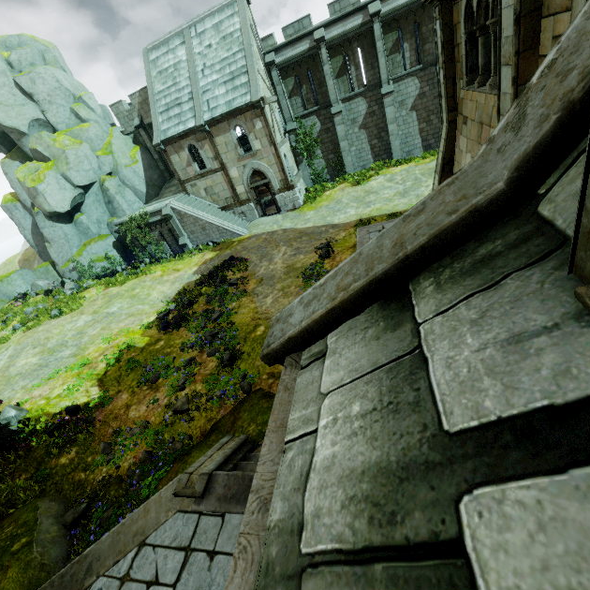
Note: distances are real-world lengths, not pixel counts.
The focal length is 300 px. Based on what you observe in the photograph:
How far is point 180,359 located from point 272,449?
11238mm

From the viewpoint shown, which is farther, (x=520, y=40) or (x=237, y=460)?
(x=237, y=460)

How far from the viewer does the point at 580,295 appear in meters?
1.08

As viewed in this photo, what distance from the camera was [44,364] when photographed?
45.0ft

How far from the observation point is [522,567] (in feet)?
2.61

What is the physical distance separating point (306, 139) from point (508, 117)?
25154 mm

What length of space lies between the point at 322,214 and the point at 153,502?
58.1 ft

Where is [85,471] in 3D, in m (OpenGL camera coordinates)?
(-6.32, -5.33, -9.08)

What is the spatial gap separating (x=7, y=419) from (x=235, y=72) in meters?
22.0

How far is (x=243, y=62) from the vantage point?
19.6 m

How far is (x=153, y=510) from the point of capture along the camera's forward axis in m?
6.10

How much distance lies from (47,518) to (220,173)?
2120 centimetres

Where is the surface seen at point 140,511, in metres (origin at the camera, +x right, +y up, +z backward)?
(-3.16, -4.45, -6.18)

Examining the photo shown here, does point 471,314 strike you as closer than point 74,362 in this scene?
Yes

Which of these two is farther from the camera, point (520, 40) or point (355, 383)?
point (520, 40)

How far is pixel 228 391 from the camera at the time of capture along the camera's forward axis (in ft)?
31.6

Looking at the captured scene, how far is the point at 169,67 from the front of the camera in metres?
21.6

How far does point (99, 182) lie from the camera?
24829 millimetres

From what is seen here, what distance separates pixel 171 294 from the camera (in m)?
18.3

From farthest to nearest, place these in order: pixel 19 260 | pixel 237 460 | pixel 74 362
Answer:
pixel 19 260, pixel 74 362, pixel 237 460

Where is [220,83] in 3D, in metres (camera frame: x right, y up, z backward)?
(-5.03, 14.26, -20.20)

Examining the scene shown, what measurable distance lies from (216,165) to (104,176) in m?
10.2

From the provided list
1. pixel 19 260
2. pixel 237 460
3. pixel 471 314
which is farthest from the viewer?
pixel 19 260
